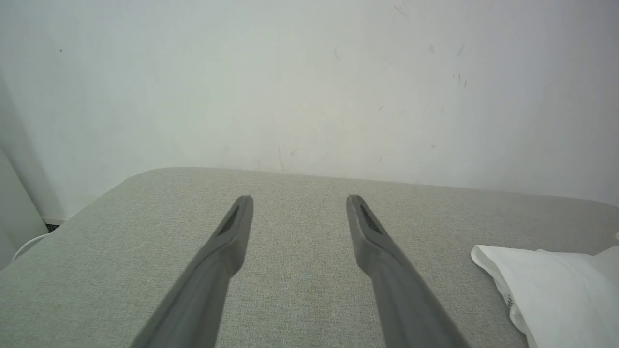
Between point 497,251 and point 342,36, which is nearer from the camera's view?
point 497,251

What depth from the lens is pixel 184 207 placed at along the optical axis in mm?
353

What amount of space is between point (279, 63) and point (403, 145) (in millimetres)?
353

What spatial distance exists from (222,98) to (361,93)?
32.4 centimetres

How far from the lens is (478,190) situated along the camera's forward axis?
18.45 inches

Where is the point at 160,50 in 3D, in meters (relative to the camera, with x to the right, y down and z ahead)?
(-0.327, -0.294, 0.508)

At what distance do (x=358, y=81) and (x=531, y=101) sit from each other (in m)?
0.413

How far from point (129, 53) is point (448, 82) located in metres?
0.713

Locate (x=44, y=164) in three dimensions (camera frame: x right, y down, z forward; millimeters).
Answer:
(-774, -59, 650)

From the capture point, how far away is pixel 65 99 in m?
0.558

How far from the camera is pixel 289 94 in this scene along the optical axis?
1.786 ft

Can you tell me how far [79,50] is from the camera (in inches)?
19.83

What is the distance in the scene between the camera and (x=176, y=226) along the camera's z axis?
310mm

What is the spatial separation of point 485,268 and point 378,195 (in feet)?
0.623

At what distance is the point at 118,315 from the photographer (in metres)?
0.199

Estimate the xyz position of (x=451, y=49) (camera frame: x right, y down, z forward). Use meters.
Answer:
(0.301, -0.286, 0.487)

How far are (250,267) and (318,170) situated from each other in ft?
1.336

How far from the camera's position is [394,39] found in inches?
19.05

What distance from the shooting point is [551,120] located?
1.802 ft

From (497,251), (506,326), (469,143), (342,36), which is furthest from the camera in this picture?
(469,143)

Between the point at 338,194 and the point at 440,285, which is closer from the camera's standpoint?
the point at 440,285

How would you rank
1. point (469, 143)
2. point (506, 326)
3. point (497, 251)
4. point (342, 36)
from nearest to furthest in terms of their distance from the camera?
point (506, 326) → point (497, 251) → point (342, 36) → point (469, 143)

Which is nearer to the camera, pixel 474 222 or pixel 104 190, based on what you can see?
pixel 474 222
